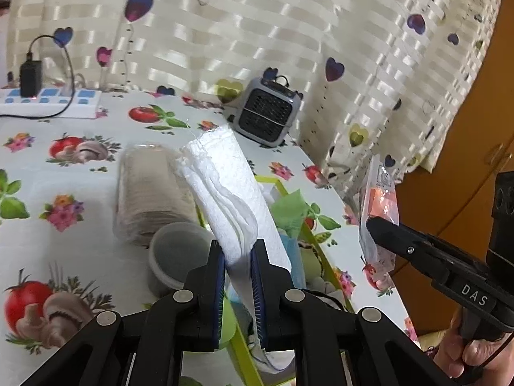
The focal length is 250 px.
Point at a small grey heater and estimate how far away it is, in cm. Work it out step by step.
Position in the image: (263, 112)
Opposite edges: (238, 97), (291, 125)
Apparent span = sqrt((291 - 238)^2 + (125 - 97)^2) = 60 px
Physical span: about 12.7 cm
Depth = focal length * physical span / apparent span = 250 * 12.7 / 60 = 52.9 cm
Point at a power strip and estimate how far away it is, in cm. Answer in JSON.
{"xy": [49, 101], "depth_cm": 35.4}
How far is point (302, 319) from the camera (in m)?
0.065
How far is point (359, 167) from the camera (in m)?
0.979
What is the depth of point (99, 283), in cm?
21.4
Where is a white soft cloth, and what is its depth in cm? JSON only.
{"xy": [214, 165], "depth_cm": 10.7}
